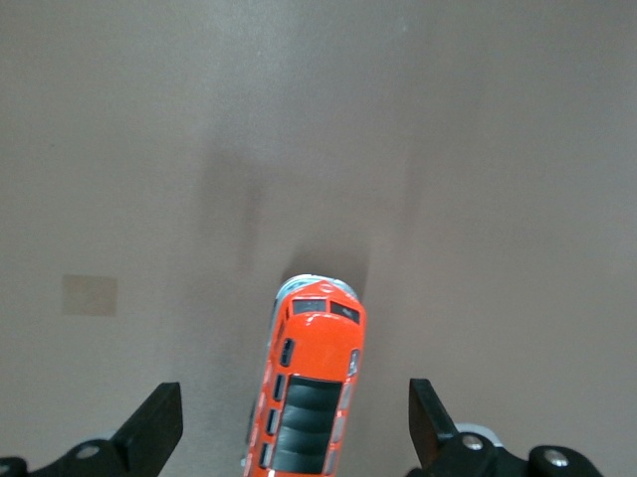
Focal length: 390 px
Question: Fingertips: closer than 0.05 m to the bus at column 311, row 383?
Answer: Yes

